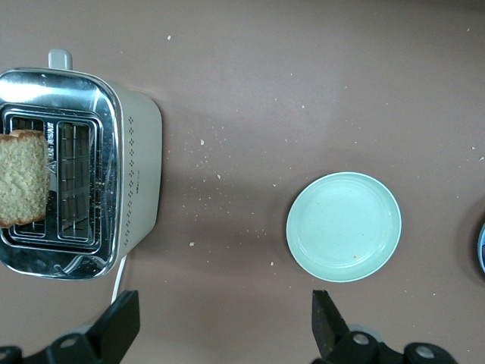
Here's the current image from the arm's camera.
Prompt: Tell me the distance between the toaster located at (x=100, y=125) and the crumb-dotted blue plate located at (x=344, y=219).
A) 7 in
B) 11 in
C) 16 in
Response: C) 16 in

Prompt: Of the slice and the crumb-dotted blue plate located at (x=344, y=219), which has the smaller depth?
A) the crumb-dotted blue plate
B) the slice
Response: B) the slice

Prompt: Before I do anything, I need to know how wide the crumb-dotted blue plate located at (x=344, y=219) is.
A) 8 in
B) 4 in
C) 14 in
Response: A) 8 in

